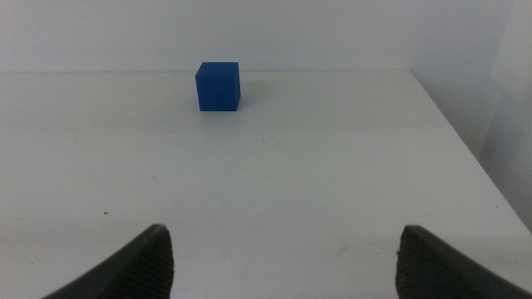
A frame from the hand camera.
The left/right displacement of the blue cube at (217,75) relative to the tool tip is 0.072 meters to the left.
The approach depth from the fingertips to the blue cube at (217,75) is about 0.391 meters.
